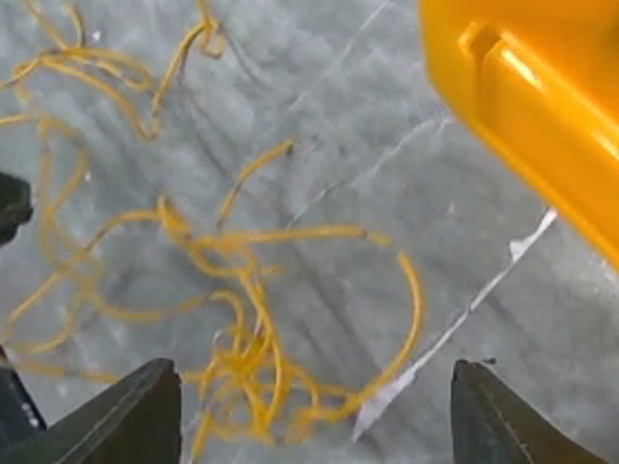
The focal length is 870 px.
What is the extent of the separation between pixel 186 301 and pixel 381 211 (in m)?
0.07

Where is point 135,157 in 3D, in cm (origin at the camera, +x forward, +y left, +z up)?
(26.9, 5.3, 2.2)

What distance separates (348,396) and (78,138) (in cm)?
13.0

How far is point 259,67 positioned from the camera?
0.773ft

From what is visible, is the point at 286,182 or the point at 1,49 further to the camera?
the point at 1,49

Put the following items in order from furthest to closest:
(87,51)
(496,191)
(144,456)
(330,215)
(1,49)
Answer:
(1,49) > (87,51) > (330,215) > (496,191) > (144,456)

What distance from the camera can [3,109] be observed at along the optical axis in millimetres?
313

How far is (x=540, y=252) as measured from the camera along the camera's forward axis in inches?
7.33

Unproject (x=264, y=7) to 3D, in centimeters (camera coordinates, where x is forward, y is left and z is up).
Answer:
(23.4, 1.2, 5.9)

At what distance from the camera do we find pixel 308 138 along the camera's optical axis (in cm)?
22.6

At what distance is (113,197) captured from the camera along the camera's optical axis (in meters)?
0.28

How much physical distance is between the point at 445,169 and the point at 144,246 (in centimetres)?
10.7

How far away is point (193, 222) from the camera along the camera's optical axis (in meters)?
0.25

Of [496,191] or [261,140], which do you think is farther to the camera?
[261,140]

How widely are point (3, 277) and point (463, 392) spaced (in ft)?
0.75

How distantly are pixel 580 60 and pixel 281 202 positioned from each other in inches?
4.10

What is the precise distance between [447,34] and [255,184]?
3.98 inches

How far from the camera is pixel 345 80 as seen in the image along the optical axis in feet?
0.71

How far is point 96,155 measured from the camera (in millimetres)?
281

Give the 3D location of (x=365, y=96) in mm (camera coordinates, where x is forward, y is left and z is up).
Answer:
(214, -14, 33)

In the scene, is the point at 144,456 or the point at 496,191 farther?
the point at 496,191

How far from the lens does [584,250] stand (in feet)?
0.59

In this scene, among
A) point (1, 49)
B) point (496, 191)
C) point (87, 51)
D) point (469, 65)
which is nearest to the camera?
point (469, 65)
